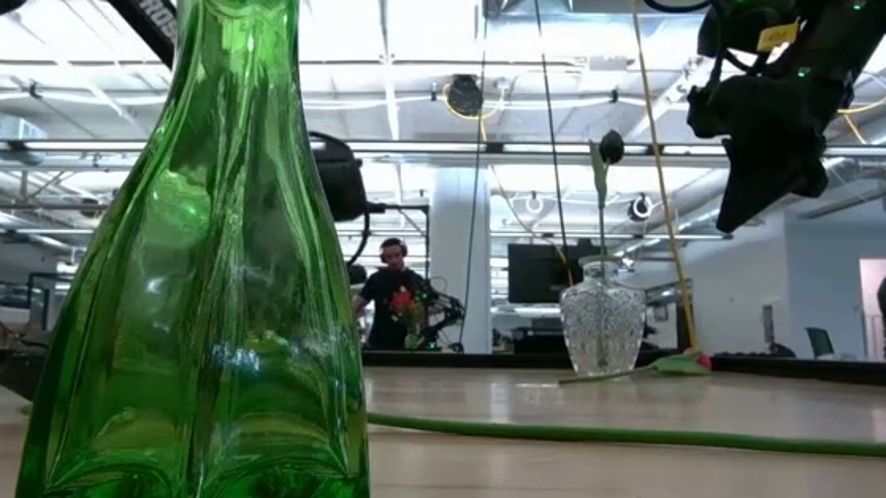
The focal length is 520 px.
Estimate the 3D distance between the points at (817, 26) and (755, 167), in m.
0.12
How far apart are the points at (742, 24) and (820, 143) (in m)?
0.12
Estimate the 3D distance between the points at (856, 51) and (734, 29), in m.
0.09
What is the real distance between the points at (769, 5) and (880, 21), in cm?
8.0
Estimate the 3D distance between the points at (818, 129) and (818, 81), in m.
0.04
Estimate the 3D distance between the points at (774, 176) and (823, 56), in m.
0.10
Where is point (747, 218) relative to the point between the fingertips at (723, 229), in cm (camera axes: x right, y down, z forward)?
1.5, -0.9, -1.0
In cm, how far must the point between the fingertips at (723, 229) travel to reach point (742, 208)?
2.4
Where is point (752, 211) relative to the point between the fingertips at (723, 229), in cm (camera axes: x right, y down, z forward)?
1.6, -1.4, -1.5
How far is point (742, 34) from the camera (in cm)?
46.2
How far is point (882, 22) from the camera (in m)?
0.42
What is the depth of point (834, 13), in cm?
42.3
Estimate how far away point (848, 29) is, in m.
0.42
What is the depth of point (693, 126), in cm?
50.7
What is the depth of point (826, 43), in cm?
42.3
